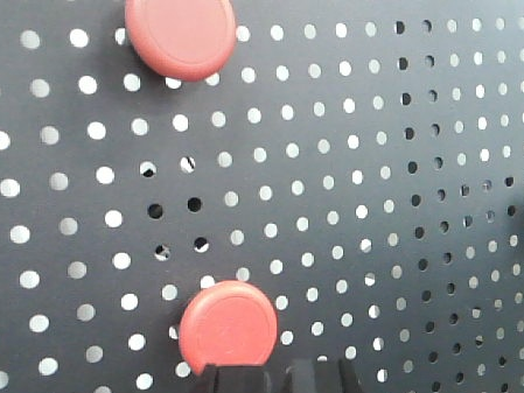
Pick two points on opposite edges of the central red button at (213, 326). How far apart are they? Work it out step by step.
Real size ≈ 3.9 cm
Edge pixels: (179, 331), (276, 318)
Size in the image = √((276 - 179)² + (331 - 318)²) = 98 px
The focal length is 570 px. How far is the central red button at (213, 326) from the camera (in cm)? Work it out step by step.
Depth = focal length · real size / size in the image = 570 · 3.9 / 98 = 22.7 cm
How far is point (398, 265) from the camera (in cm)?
28.1
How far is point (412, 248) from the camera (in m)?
0.283
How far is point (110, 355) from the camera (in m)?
0.217
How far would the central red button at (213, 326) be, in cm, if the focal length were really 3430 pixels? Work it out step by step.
Depth = focal length · real size / size in the image = 3430 · 3.9 / 98 = 136.5 cm
